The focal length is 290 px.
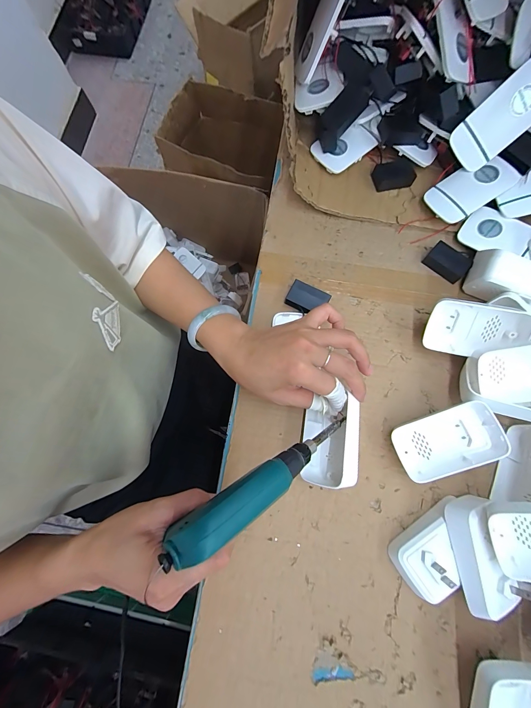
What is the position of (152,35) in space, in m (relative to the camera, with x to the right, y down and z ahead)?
(-0.594, -1.679, 1.539)

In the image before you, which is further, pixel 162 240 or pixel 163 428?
pixel 163 428

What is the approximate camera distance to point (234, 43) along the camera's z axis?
1.023 meters

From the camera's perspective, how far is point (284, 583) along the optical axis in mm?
292

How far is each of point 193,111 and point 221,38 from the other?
0.262 meters

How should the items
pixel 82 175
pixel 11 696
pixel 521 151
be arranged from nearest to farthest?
1. pixel 82 175
2. pixel 521 151
3. pixel 11 696

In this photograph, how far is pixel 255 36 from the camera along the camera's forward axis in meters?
0.996

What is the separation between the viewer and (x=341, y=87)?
338 mm

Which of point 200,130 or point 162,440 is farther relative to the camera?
point 200,130

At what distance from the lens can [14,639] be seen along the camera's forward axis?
701mm

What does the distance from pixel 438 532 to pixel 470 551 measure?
2.6cm

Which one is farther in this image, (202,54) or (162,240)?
(202,54)

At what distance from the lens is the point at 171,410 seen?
0.497 meters

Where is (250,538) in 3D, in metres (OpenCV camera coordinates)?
(-0.016, 0.191, 0.302)

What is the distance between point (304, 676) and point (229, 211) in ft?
3.429

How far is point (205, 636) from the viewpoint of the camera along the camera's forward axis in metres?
0.282

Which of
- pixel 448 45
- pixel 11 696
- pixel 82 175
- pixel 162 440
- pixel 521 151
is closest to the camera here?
pixel 82 175

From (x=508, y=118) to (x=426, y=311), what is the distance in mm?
227

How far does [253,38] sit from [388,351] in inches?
50.10

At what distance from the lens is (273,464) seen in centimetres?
22.5

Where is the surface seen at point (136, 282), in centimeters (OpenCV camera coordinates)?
(-14.9, -8.2, 33.6)

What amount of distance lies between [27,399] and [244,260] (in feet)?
3.597

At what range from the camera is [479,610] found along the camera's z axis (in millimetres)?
260
